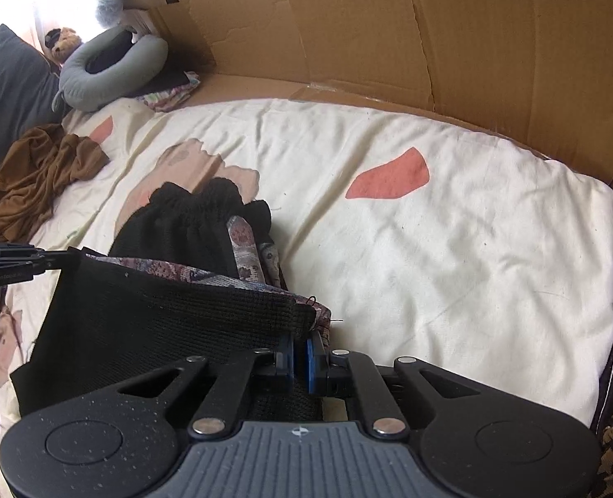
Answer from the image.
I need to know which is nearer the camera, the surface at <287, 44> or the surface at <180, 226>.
The surface at <180, 226>.
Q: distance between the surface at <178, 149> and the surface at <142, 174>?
6.4 centimeters.
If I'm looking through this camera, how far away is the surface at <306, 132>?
33.3 centimeters.
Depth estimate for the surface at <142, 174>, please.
39.3 centimeters.
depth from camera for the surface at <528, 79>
19.1 centimeters.
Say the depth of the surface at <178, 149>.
39.8 centimeters.
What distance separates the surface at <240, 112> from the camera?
39.9 centimeters.
